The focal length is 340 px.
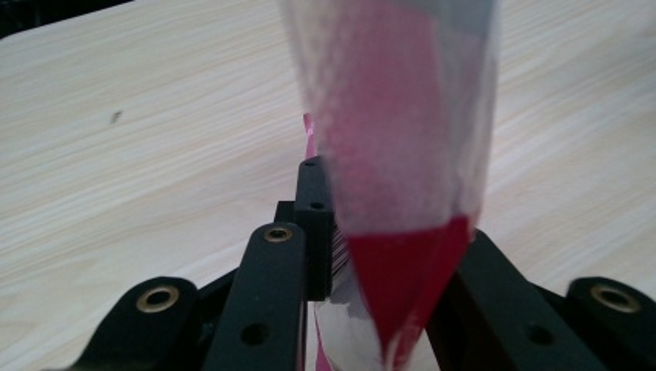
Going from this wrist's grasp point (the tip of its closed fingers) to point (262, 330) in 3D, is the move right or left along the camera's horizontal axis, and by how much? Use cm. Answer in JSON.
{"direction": "left", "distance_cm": 2.0}

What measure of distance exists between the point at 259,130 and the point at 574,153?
0.646ft

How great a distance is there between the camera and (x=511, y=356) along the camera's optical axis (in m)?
0.046

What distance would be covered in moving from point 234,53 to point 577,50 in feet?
0.917

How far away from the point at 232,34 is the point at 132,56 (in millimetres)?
95

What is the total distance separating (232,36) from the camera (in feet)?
1.037

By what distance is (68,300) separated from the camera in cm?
16.8

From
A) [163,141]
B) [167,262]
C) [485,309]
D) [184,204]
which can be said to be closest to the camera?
[485,309]

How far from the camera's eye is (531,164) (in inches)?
7.65

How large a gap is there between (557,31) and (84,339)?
1.255 feet

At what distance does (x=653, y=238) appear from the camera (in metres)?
0.161

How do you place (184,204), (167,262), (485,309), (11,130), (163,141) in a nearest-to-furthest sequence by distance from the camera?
(485,309) < (167,262) < (184,204) < (163,141) < (11,130)

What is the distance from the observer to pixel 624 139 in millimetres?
199

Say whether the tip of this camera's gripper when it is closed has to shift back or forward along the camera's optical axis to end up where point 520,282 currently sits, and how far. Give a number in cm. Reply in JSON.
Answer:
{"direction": "back", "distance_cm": 5.2}

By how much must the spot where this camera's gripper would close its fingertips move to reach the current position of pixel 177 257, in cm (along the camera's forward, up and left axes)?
(6.4, -3.0, 8.9)

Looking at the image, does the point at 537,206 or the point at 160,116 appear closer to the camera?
the point at 537,206

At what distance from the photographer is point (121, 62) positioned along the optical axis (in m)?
0.304

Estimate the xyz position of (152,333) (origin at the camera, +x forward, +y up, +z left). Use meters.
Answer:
(0.052, -0.023, 0.027)

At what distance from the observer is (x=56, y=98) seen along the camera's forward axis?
10.95 inches

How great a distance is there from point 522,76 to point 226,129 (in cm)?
21.6

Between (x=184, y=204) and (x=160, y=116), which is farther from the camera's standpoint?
(x=160, y=116)

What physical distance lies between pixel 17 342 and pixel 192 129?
0.149 m

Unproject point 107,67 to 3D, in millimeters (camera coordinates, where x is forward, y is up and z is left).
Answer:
(301, 107, 199)

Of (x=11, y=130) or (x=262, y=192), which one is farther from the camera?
(x=11, y=130)

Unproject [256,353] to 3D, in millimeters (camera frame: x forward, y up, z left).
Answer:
(47, -24, 10)

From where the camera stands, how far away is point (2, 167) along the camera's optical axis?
0.231m

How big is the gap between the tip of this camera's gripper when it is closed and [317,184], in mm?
23
